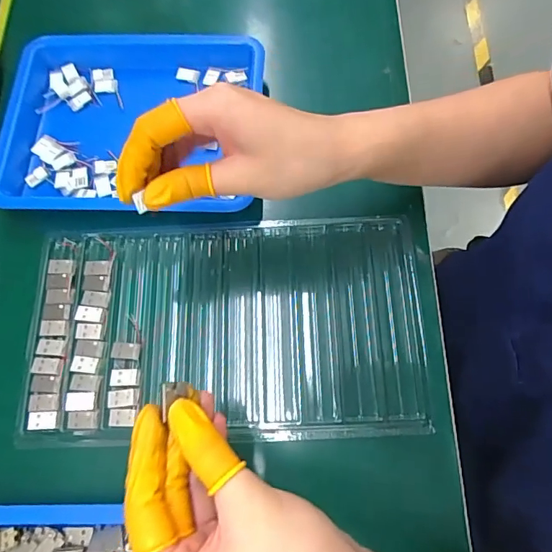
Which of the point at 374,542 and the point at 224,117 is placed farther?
the point at 374,542

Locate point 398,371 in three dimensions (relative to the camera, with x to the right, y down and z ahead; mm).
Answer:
(91, 71, 330)

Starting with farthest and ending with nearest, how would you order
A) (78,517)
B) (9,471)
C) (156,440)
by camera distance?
(9,471), (78,517), (156,440)

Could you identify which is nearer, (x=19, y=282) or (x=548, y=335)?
(x=548, y=335)

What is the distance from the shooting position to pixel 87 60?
0.418m

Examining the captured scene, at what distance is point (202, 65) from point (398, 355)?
0.313 meters

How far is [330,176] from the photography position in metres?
0.252

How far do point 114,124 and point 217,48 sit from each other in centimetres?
11.5

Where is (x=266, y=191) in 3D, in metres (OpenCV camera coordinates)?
(-0.005, -0.048, 0.255)

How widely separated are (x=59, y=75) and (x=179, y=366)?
29.5 centimetres

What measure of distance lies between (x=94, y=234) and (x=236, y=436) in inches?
7.70

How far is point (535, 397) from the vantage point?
0.224m

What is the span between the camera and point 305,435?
31.5cm

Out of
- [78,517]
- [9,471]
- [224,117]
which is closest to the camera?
[224,117]

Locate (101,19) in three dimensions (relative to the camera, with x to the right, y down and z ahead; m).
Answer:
(-0.192, -0.281, 0.493)

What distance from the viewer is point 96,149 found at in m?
0.392

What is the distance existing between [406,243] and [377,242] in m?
0.023

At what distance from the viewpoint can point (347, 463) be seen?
0.320 meters

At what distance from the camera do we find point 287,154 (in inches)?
9.45

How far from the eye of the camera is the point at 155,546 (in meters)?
0.185

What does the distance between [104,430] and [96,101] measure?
0.286 m

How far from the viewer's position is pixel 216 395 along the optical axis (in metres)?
0.324

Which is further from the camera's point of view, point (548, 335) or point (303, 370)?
point (303, 370)
